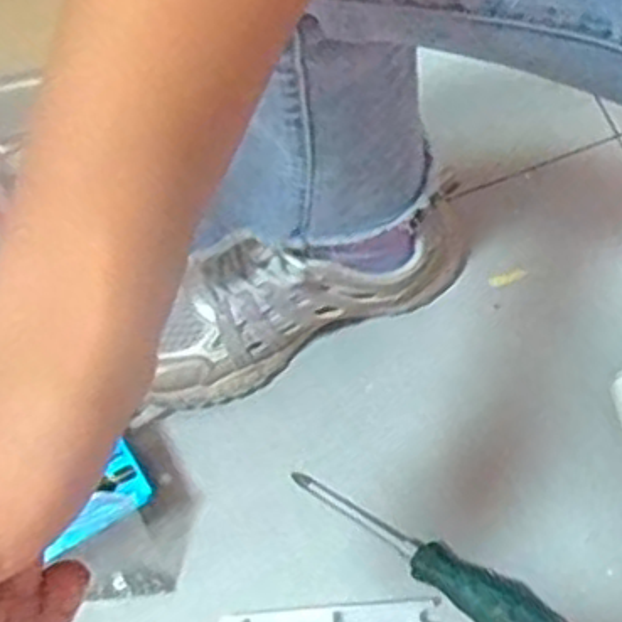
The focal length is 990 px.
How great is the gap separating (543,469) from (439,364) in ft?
0.327

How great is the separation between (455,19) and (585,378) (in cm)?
36.1

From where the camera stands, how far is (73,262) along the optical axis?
8.02 inches

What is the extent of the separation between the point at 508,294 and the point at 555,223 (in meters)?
0.064

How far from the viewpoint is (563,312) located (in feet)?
2.190

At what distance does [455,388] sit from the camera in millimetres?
661

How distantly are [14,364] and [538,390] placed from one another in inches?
19.62

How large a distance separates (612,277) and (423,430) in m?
0.168

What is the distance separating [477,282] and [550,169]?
10.3cm

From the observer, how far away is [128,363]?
0.207 m

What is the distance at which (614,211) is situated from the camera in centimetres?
68.5

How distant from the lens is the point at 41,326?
200 millimetres

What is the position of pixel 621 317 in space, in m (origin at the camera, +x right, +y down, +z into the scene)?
(0.209, 0.005, 0.652)

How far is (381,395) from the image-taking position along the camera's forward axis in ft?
2.180

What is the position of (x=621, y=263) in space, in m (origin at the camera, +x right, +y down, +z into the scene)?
(0.215, -0.033, 0.669)

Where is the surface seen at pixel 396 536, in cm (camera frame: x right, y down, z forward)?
(5.4, 14.1, 62.2)

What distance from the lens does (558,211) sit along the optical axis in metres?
0.694

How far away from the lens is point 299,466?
647 mm
